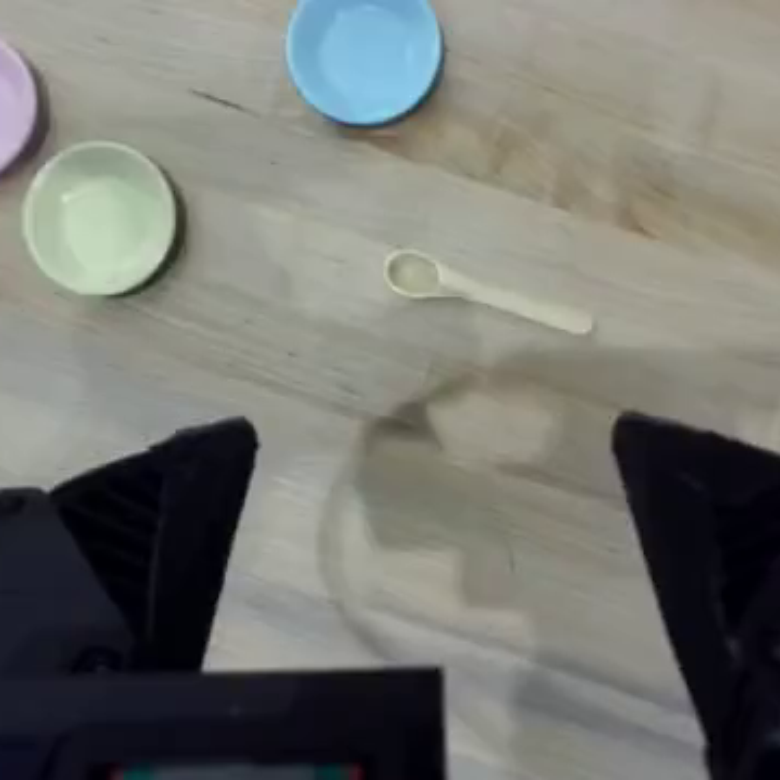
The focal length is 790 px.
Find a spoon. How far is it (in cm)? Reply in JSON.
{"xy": [482, 293], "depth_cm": 40.7}
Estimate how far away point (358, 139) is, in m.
0.413
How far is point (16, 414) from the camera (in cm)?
41.9
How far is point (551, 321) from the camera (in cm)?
40.5
